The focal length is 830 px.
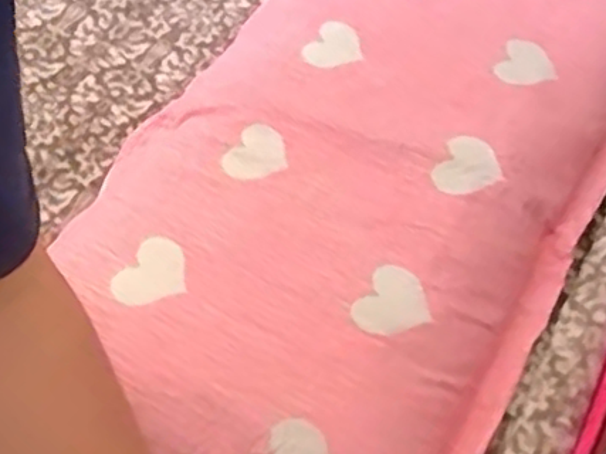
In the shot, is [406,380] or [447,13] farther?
[447,13]

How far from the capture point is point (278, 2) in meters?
0.89

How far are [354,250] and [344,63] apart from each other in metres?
0.21

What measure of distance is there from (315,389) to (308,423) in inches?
0.99

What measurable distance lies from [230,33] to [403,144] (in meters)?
0.31

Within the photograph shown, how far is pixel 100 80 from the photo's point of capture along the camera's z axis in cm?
91.5

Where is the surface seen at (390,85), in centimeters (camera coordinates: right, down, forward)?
(8.5, -13.7, 78.9)

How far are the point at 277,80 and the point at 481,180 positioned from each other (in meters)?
0.22

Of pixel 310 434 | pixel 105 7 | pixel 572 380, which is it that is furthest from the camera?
pixel 105 7

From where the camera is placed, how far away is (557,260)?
74.7 centimetres

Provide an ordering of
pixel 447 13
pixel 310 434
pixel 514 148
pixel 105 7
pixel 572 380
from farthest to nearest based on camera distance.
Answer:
pixel 105 7 → pixel 447 13 → pixel 514 148 → pixel 572 380 → pixel 310 434

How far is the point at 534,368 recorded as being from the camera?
701 mm

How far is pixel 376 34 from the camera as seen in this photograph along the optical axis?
830 millimetres

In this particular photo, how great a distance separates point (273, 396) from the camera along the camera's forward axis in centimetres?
62.9

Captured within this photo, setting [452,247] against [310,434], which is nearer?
[310,434]

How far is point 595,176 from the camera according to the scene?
77.5cm

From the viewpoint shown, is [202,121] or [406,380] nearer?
[406,380]

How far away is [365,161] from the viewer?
0.76m

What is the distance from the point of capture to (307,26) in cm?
84.5

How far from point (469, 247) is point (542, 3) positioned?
0.34 metres

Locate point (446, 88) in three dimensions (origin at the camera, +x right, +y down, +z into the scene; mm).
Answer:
(138, -134, 789)

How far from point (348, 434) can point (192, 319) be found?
0.15 m

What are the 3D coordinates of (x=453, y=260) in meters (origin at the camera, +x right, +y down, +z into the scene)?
(0.126, 0.027, 0.701)
